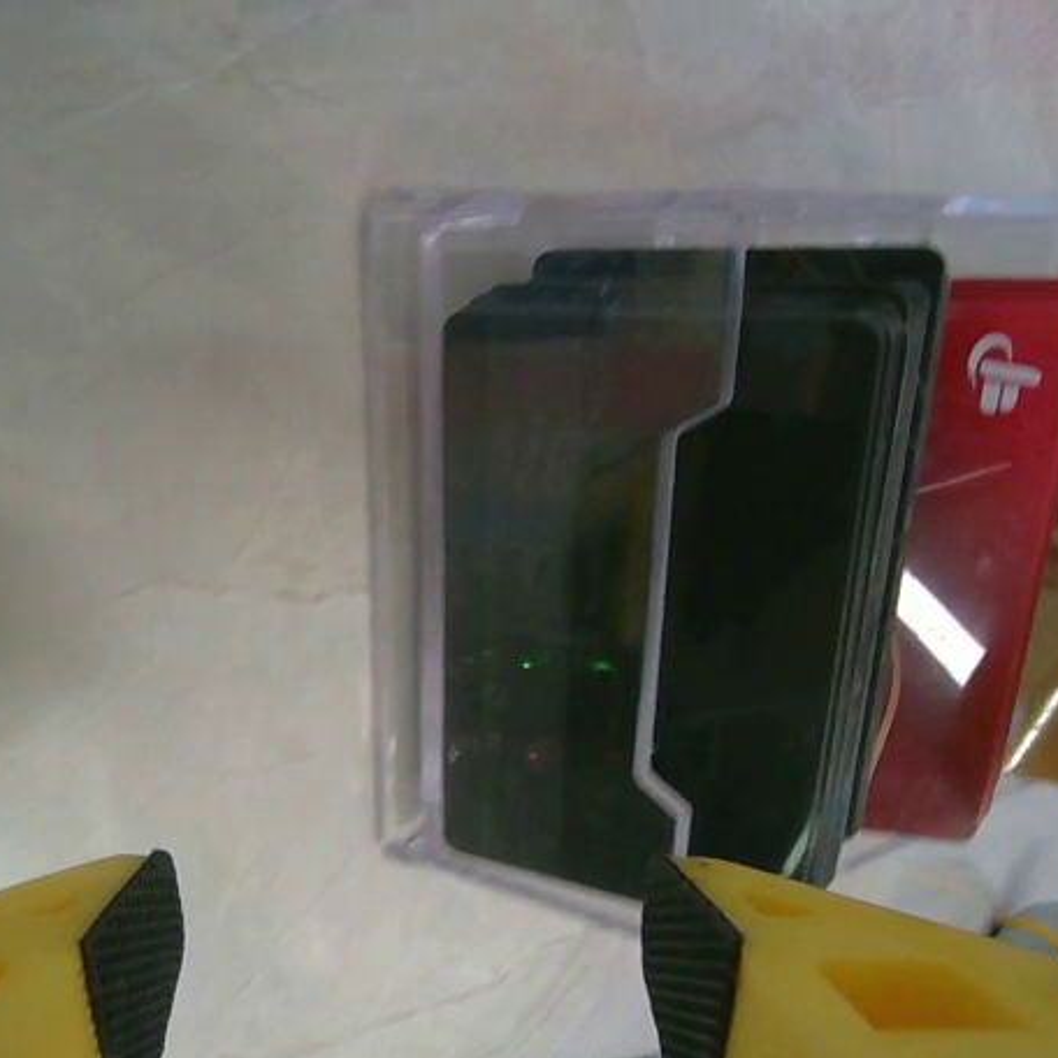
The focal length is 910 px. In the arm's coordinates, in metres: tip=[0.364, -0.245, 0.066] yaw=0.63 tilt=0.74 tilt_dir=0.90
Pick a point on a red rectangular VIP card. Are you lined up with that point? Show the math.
Red rectangular VIP card: pixel (1017, 335)
Spot straight below the gripper: (189, 746)
Gap right in the image ≈ 0.097 m
Gap up in the image ≈ 0.055 m
Image right, in the arm's axes = (cos(yaw), sin(yaw)) = (cos(0.63), sin(0.63)) = (0.808, 0.589)
Image up, in the arm's axes = (-sin(yaw), cos(yaw)) = (-0.589, 0.808)
Move = gap right · image right + gap up · image up = 0.097 · (0.808, 0.589) + 0.055 · (-0.589, 0.808) = (0.046, 0.102) m
Target = tip + move = (0.364, -0.245) + (0.046, 0.102) = (0.410, -0.143) m
Length of the move = √(0.046² + 0.102²) = 0.112 m
Lined up (within 0.02 m)? 0.112 ≥ 0.02, so no
